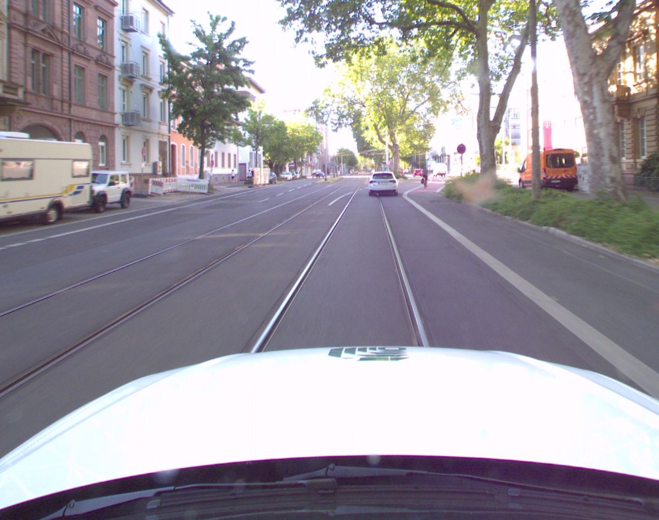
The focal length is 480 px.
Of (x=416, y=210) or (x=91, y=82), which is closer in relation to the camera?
(x=416, y=210)

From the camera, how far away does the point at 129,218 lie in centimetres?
1771

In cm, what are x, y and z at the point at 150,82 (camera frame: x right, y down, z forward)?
(-1421, -1403, 3699)

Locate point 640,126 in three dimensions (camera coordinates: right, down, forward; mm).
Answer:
(17950, -7528, 25368)

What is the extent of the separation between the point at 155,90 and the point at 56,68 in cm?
1269

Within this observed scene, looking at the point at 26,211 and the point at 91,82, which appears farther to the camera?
the point at 91,82

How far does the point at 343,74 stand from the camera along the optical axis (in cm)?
5621

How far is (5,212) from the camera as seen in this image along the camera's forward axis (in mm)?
14389

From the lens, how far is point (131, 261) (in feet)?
28.4

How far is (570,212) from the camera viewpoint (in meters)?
10.4

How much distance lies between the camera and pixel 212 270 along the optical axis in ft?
24.9

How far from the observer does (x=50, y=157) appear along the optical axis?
15.9m

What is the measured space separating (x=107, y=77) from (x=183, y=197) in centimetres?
958

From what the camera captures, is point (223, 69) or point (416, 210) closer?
point (416, 210)

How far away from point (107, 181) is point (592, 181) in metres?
18.6

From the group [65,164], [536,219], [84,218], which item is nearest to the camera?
[536,219]

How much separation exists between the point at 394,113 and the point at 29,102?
4819 centimetres

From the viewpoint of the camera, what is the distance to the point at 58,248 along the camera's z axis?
10862mm

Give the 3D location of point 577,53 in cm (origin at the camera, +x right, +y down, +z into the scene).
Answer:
(558, -454, 968)

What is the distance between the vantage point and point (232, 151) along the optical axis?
61694mm

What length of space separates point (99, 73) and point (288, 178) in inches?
1845

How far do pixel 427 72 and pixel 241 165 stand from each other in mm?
30271

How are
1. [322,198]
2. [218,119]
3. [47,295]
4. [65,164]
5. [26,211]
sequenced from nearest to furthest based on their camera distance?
[47,295]
[26,211]
[65,164]
[322,198]
[218,119]
